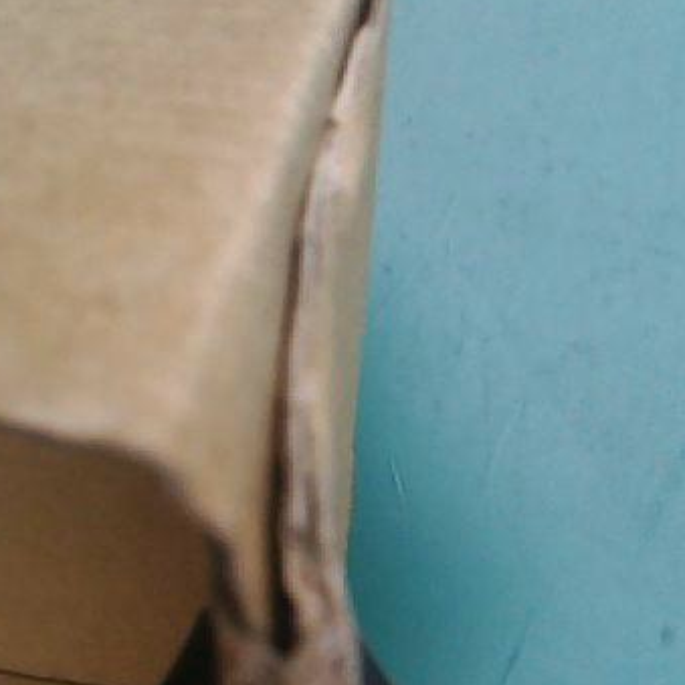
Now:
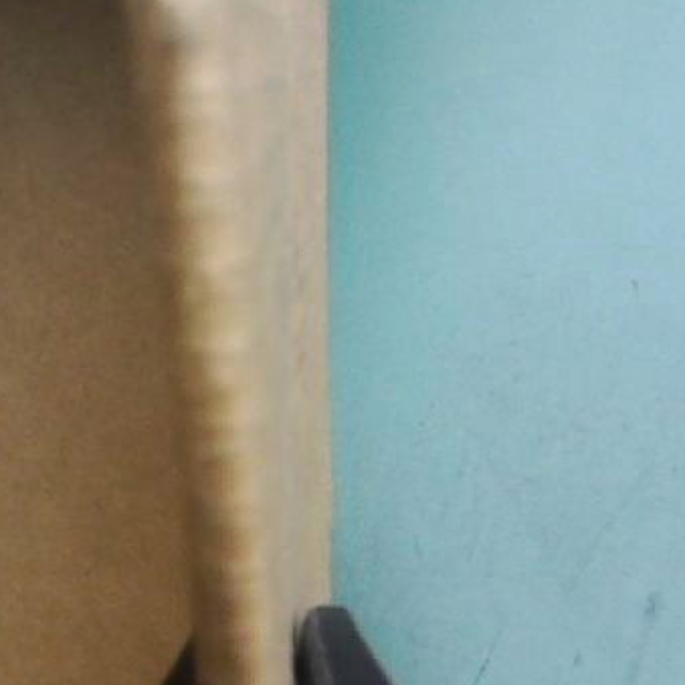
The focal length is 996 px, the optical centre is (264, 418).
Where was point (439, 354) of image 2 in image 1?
[403, 131]
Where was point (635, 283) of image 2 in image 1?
out of view
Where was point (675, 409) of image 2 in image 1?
out of view
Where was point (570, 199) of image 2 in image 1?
out of view
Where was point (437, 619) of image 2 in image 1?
[431, 608]
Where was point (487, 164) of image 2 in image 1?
out of view
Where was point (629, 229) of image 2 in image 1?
out of view
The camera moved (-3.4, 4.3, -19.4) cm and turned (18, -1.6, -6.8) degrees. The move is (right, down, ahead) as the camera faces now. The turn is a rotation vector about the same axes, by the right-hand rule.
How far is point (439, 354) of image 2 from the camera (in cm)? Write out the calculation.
Match in image 1: (403, 131)
Lens distortion: small
Corrected for the turn = (403, 131) rotated by (-18, 1.6, 6.8) degrees = (440, 470)
Disparity in y = 470 - 354 = 116 px
Pixels from centre = 470 - 418 = 52 px
Depth = (focal length × move down - pixels from centre × move ahead) / disparity = (996 × 4.3 - 52 × (-19.4)) / 116 = (4282.8 - (-1008.8)) / 116 = 5291.6 / 116 = 45.6 cm
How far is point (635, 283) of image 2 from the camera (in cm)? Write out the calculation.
Match in image 1: out of view, so can't triangulate
Depth ≈ 46.2 cm
